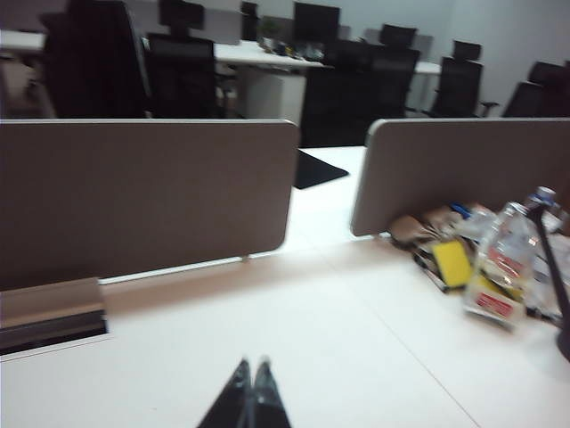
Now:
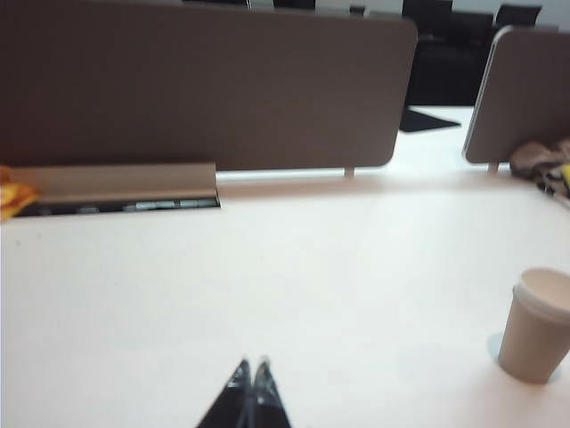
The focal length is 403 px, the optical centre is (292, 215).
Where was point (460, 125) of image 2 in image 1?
[350, 174]
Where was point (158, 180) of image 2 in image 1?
[32, 303]
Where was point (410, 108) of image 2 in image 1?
[304, 151]
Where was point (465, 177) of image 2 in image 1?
[352, 250]
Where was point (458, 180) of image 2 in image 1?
[346, 255]
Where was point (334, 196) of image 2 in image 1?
[230, 295]
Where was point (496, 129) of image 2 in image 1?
[377, 205]
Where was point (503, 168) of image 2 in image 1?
[384, 235]
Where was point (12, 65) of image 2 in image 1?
out of view
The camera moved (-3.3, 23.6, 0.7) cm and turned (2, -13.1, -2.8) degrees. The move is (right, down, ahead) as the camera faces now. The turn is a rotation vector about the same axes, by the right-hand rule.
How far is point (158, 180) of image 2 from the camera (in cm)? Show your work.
In image 1: (32, 303)
Lens distortion: small
Without the rotation = (32, 303) rotated by (-2, 13.1, 2.8) degrees = (142, 298)
Shift in y = 298 - 180 = 118 px
Pixels from centre = 298 - 215 = 83 px
Depth = (focal length × move down - pixels from centre × move ahead) / shift = (403 × 23.6 - 83 × 0.7) / 118 = (9510.8 - 58.1) / 118 = 9452.7 / 118 = 80.1 cm
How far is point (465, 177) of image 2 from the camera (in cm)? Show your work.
In image 1: (352, 250)
Lens distortion: small
Without the rotation = (352, 250) rotated by (-2, 13.1, 2.8) degrees = (449, 272)
Shift in y = 272 - 177 = 95 px
Pixels from centre = 272 - 215 = 57 px
Depth = (focal length × move down - pixels from centre × move ahead) / shift = (403 × 23.6 - 57 × 0.7) / 95 = (9510.8 - 39.9) / 95 = 9470.9 / 95 = 99.7 cm
